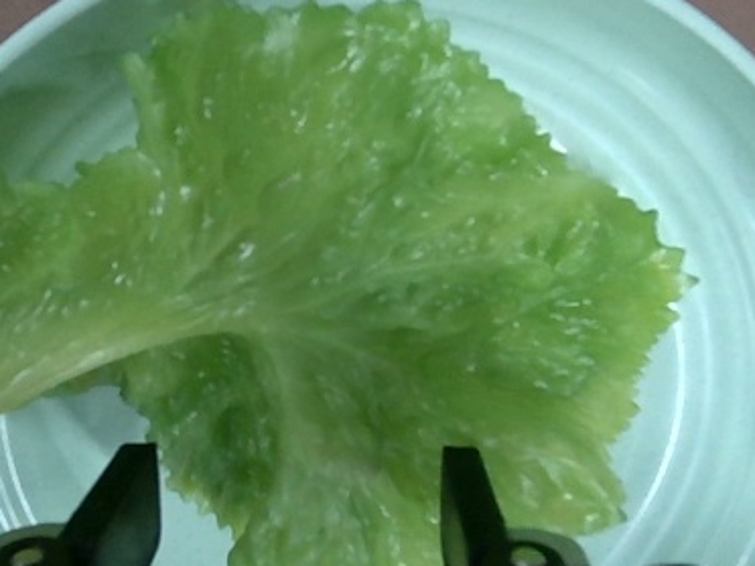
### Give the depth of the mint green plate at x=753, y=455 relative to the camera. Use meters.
0.164 m

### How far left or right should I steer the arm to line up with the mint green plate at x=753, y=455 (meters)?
0.095 m to the right

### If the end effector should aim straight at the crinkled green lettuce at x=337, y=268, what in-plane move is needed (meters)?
0.009 m to the right, 0.056 m up

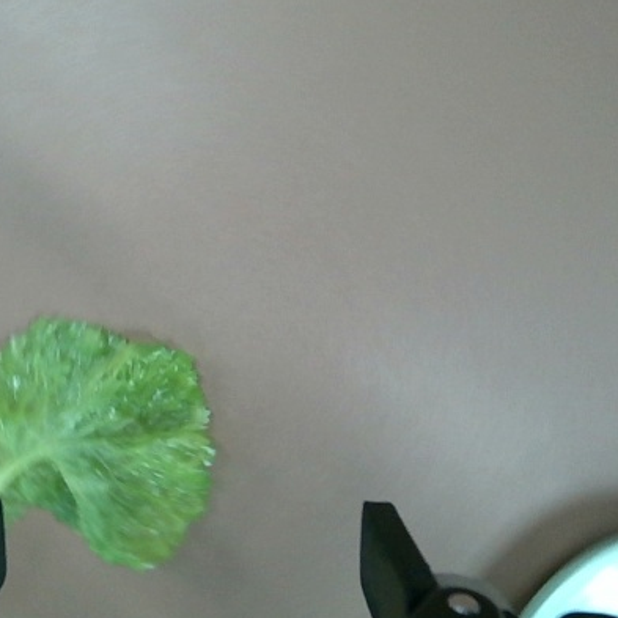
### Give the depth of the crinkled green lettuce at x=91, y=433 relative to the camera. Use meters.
0.297 m

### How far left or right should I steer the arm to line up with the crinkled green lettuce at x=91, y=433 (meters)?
0.053 m to the left

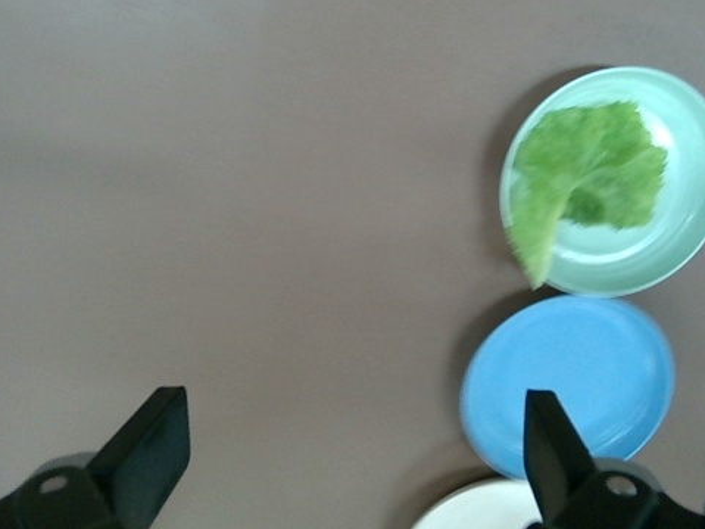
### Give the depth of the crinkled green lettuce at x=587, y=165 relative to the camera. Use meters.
0.476 m

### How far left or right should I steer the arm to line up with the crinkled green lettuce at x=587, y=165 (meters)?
0.174 m to the right

